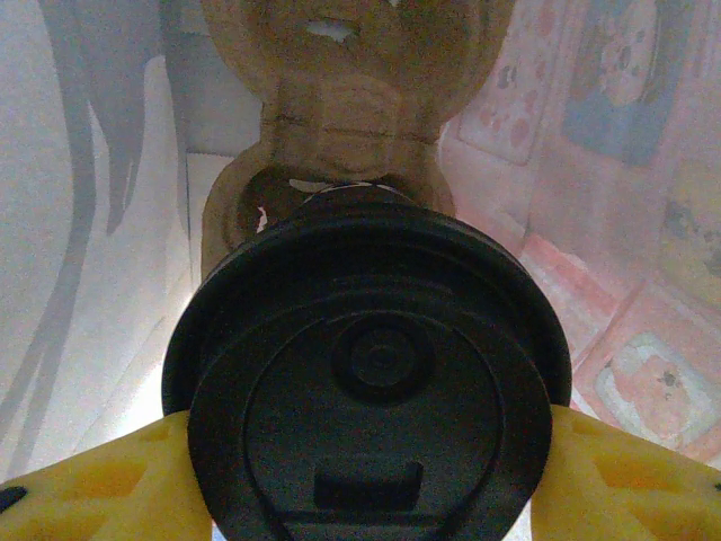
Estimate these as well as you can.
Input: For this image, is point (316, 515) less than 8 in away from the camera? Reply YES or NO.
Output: YES
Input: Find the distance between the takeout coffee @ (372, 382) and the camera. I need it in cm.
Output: 7.6 cm
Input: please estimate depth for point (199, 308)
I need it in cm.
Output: 7.9 cm
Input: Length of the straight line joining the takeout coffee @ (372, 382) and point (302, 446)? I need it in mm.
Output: 18 mm
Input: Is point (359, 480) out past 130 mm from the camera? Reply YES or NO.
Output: NO
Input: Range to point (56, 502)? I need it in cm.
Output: 6.0 cm
